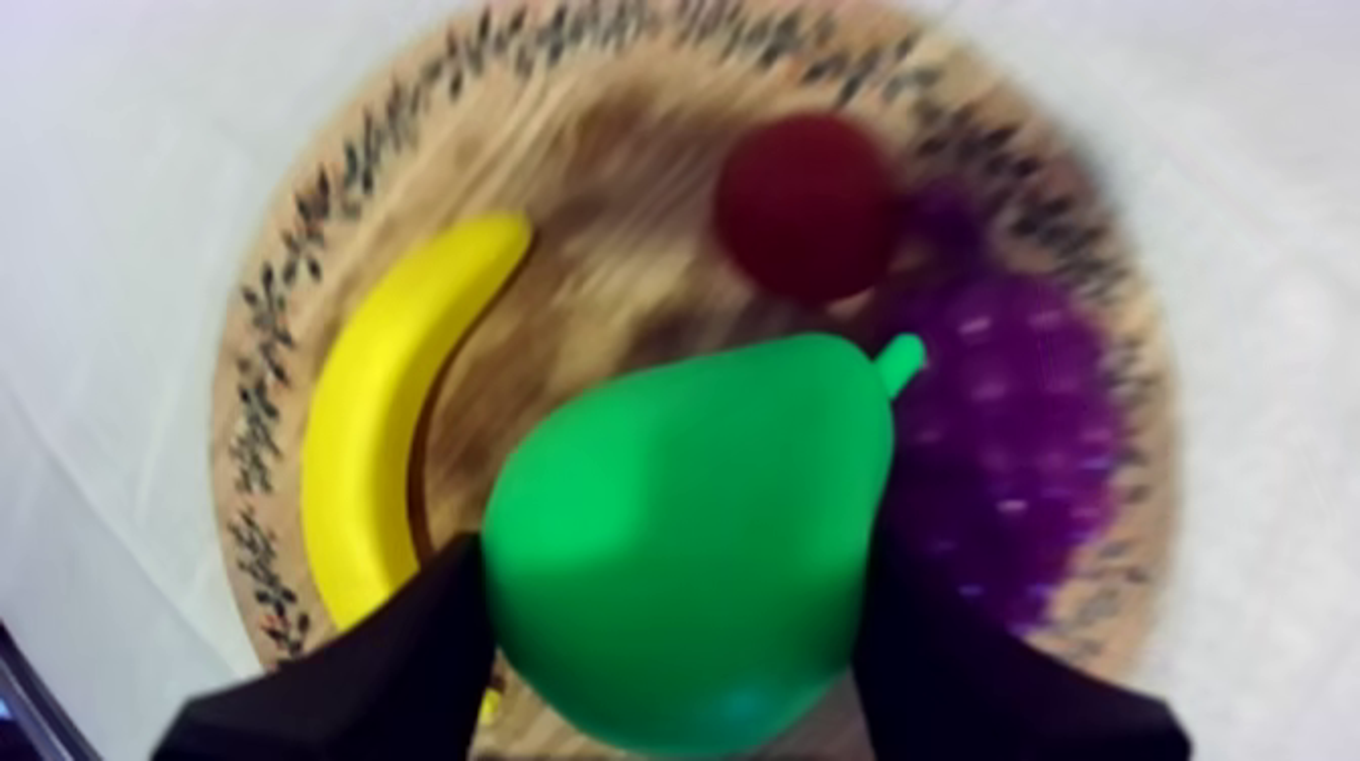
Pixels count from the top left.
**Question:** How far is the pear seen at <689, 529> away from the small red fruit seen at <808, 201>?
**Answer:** 10 centimetres

